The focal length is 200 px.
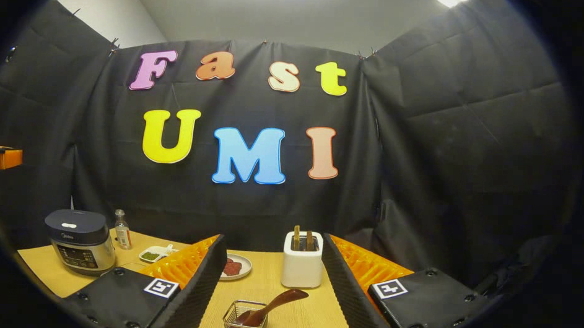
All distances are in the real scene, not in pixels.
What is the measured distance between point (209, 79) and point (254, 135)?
51.4 cm

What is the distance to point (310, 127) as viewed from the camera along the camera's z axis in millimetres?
1078

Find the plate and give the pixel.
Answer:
(247, 267)

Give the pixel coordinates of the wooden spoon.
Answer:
(270, 307)

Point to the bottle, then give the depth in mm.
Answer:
[122,230], 514 mm

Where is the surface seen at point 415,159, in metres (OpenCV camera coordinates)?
(0.622, -0.018, 0.853)

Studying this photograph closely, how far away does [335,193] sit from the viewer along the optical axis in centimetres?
104.5

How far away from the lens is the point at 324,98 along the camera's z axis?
3.743ft

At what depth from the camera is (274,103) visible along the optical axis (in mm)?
1071

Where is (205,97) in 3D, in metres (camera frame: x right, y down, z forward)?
(-0.496, -0.433, 0.997)

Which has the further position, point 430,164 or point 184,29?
point 184,29

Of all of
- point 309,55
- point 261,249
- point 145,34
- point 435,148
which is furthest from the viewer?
point 145,34

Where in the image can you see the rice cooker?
(78, 240)

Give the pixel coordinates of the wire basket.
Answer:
(245, 321)

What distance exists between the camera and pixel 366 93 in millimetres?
1205

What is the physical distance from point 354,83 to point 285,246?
122.3 centimetres

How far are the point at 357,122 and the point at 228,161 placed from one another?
776mm

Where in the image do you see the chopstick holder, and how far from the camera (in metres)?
[303,260], 0.488 metres

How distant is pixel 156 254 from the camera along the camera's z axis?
1.826 ft

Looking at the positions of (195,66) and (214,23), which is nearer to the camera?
(195,66)

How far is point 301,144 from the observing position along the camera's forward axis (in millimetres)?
1049

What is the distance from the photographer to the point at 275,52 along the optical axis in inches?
45.76

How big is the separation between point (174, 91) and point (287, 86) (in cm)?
70.0
